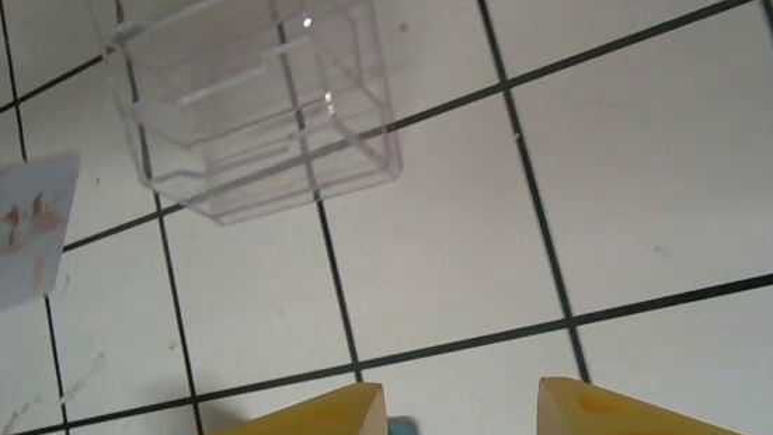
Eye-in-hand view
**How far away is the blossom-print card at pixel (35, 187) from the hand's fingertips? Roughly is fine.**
353 millimetres

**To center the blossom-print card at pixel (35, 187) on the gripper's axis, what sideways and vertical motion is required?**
255 millimetres to the left and 66 millimetres down

